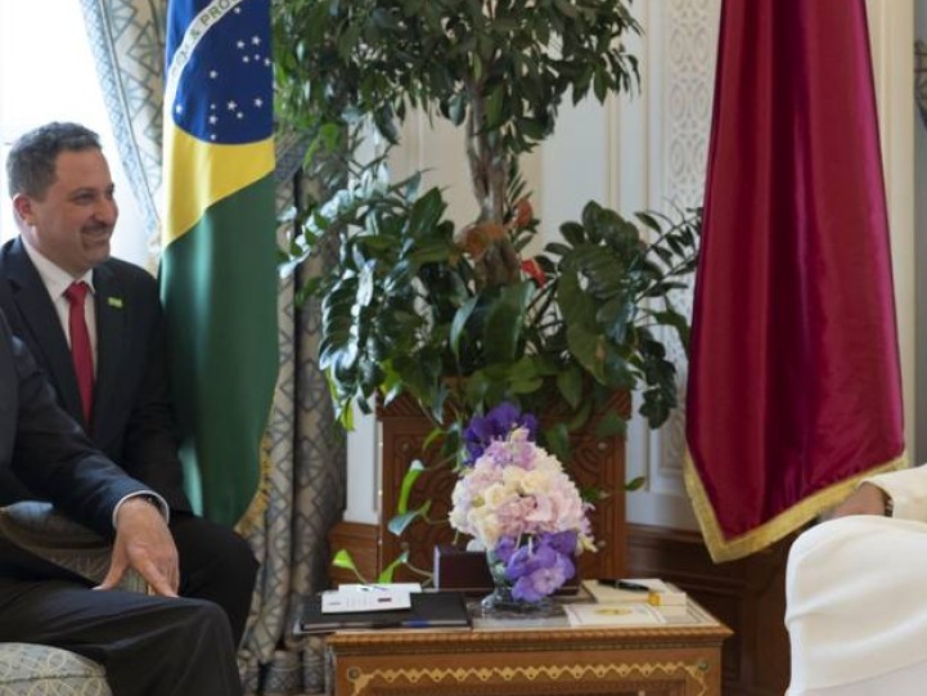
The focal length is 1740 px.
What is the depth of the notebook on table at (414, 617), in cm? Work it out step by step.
Endpoints: (299, 615), (468, 608)
Actual size ≈ 33.2 cm
Apparent size = √((468 − 299)² + (615 − 608)²) = 169 px
Depth = focal length × actual size ÷ apparent size = 1740 × 33.2 ÷ 169 = 341.8 cm
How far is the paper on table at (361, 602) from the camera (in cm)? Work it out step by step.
Endpoints: (320, 602), (411, 598)
Actual size ≈ 18.4 cm
Apparent size = √((411 − 320)² + (602 − 598)²) = 91 px
Depth = focal length × actual size ÷ apparent size = 1740 × 18.4 ÷ 91 = 351.8 cm
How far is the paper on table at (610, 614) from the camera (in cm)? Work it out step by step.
Endpoints: (567, 614), (663, 615)
Actual size ≈ 19.6 cm
Apparent size = √((663 − 567)² + (615 − 614)²) = 96 px
Depth = focal length × actual size ÷ apparent size = 1740 × 19.6 ÷ 96 = 355.2 cm
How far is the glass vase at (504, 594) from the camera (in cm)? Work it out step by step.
Endpoints: (480, 601), (557, 601)
Actual size ≈ 15.7 cm
Apparent size = 557 − 480 = 77 px
Depth = focal length × actual size ÷ apparent size = 1740 × 15.7 ÷ 77 = 354.8 cm
